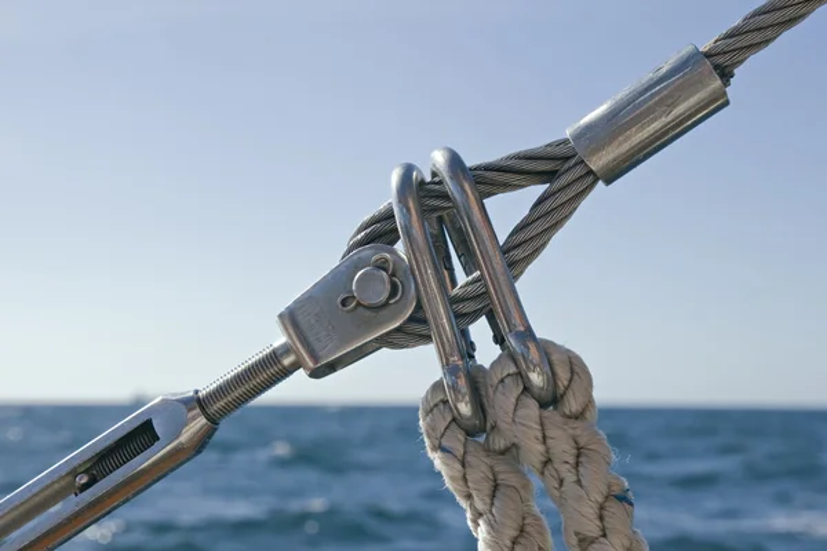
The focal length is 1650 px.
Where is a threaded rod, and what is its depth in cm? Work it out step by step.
Pixel: (247, 382)
Edges: (201, 411), (292, 351)
Apparent span = √((292 − 201)² + (411 − 351)²) = 109 px
Real span ≈ 3.9 cm
Depth = focal length × real span ÷ apparent span = 1650 × 3.9 ÷ 109 = 59.0 cm
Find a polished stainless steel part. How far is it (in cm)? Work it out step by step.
Pixel: (436, 299)
Edges: (397, 167), (474, 434)
Apparent span = √((474 − 397)² + (434 − 167)²) = 278 px
Real span ≈ 9.5 cm
Depth = focal length × real span ÷ apparent span = 1650 × 9.5 ÷ 278 = 56.4 cm
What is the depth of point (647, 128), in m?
0.573
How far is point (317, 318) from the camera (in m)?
0.576
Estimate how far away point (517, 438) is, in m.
0.564
